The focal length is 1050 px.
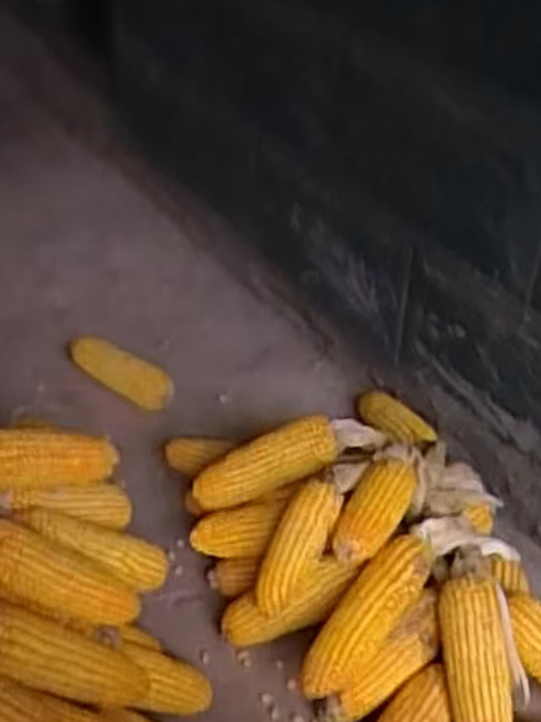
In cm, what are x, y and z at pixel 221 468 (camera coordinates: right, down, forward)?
(-5.6, 12.3, 119.1)

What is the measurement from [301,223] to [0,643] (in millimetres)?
903

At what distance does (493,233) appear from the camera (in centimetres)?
121.4

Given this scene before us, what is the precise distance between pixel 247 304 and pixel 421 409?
0.45 m

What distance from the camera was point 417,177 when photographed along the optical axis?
1.27 m

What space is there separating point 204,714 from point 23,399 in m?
0.62

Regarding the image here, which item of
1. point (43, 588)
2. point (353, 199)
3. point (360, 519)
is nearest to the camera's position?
point (43, 588)

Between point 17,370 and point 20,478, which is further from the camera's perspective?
point 17,370

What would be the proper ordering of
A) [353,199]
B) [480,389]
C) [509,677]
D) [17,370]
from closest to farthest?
[509,677]
[480,389]
[353,199]
[17,370]

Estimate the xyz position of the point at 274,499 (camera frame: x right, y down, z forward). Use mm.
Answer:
(5, 157, 1181)

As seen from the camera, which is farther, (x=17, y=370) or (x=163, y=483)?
(x=17, y=370)

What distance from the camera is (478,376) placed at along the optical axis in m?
1.25

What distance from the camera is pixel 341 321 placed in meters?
1.52

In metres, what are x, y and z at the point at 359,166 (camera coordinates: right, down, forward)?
(0.113, -0.247, 1.362)

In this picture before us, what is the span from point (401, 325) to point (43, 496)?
57.9 cm

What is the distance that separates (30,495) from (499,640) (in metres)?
0.47

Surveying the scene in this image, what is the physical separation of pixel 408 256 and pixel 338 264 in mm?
177

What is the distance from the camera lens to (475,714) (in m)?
0.99

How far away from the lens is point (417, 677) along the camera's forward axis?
1.05 metres

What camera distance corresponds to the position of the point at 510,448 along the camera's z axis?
1250 millimetres

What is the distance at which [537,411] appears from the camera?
117.4cm

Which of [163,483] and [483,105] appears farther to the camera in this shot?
[163,483]

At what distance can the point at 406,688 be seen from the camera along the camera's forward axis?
103.6cm
